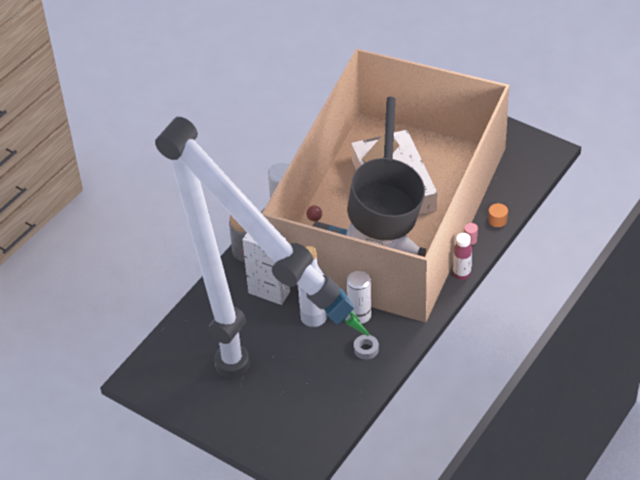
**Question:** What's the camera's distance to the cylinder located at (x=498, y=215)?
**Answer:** 3.85 m

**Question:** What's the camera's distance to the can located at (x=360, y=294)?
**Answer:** 3.60 m

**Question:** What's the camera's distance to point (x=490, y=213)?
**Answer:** 3.85 m

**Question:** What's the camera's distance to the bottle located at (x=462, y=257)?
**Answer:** 3.70 m

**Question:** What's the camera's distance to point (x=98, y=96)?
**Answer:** 5.59 m

